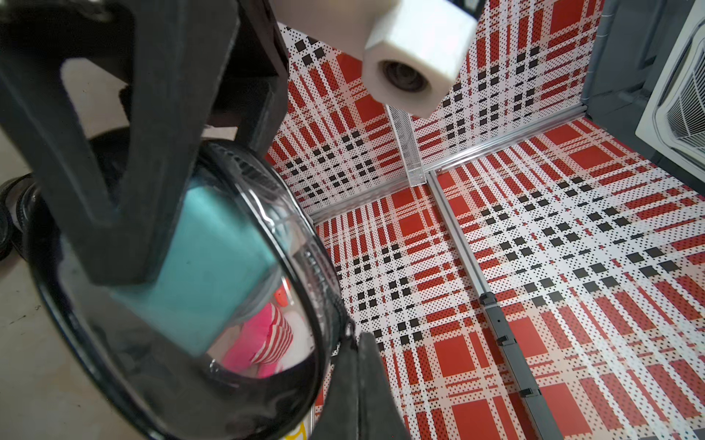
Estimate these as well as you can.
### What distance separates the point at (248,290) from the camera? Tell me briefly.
About 3.1 inches from the camera.

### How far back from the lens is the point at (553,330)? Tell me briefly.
That's 19.6 inches.

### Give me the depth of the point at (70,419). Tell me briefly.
9.1 inches, roughly.

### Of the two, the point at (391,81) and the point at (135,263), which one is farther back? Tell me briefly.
The point at (391,81) is further away.

